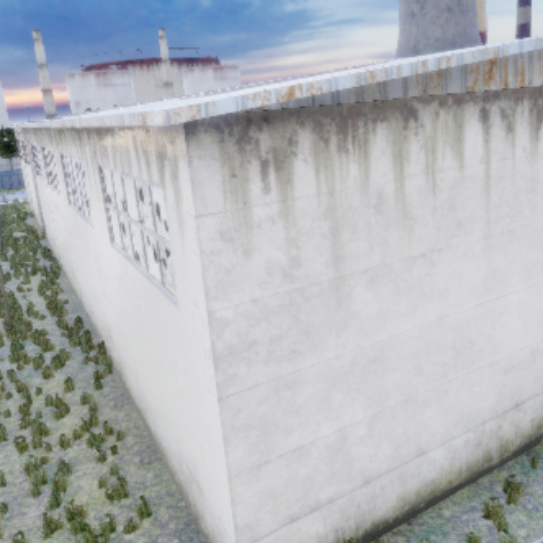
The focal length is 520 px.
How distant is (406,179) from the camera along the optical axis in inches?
338

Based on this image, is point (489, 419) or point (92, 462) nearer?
point (489, 419)

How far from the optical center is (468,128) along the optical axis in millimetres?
8984

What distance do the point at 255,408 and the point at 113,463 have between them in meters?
6.61

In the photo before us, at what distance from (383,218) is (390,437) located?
4.11m

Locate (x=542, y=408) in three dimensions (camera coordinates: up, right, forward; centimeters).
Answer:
(-304, 616, 1198)

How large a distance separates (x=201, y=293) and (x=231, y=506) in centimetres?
345

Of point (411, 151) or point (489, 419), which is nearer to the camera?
point (411, 151)

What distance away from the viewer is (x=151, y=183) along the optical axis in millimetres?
8958

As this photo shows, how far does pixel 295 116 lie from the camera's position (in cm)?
737

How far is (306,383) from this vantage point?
28.3 ft

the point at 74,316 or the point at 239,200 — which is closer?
the point at 239,200

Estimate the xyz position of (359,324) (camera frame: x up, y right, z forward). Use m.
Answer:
(-0.85, 1.49, 8.84)

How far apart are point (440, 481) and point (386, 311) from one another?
416 centimetres

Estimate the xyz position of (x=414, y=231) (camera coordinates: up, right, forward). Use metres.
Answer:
(0.73, 2.50, 8.95)

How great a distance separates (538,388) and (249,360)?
7.44 m

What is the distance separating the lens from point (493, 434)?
11305mm

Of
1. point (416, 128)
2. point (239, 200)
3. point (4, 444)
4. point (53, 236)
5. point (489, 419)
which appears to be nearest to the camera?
point (239, 200)

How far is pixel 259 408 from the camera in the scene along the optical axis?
8284mm

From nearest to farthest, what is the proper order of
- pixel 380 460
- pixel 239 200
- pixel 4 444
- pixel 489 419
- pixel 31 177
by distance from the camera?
pixel 239 200
pixel 380 460
pixel 489 419
pixel 4 444
pixel 31 177

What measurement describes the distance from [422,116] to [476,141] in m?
1.40

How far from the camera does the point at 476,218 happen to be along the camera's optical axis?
31.5ft

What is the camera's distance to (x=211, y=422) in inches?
334
